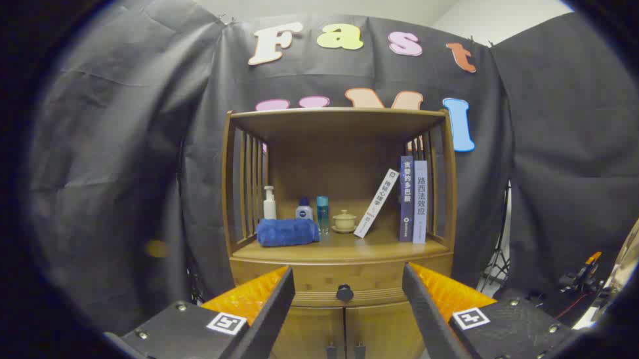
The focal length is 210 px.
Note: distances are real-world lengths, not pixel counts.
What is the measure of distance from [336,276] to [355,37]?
1.234 m

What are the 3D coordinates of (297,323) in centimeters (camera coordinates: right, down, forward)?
(-7.4, 42.5, 43.4)

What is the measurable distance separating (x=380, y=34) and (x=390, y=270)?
129.1cm

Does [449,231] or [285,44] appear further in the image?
[285,44]

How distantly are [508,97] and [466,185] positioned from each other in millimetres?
841

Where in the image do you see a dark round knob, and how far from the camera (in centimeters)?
(344,293), 41.0 centimeters

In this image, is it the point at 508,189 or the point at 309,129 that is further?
the point at 508,189

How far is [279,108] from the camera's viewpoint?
0.864 metres

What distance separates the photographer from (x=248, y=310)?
0.082 metres

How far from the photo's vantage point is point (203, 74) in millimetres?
787

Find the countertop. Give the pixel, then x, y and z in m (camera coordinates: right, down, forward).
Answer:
[376,245], at (0.155, 0.209, 0.551)

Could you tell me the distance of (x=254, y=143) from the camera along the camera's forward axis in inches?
26.76

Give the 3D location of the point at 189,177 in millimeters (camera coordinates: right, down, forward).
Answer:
(-534, -16, 760)

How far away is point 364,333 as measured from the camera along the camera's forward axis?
1.388 ft

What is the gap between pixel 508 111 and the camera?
0.884 metres

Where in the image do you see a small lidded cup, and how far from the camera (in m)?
[344,222], 0.702 m

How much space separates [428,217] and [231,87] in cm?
100.1

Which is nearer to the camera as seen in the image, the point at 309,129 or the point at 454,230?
the point at 454,230

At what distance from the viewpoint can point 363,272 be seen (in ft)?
1.440

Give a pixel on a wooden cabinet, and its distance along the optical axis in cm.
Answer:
(340, 257), 46.4 cm

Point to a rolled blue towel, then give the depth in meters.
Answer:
(287,232), 0.559 meters

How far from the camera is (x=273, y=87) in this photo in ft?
2.858
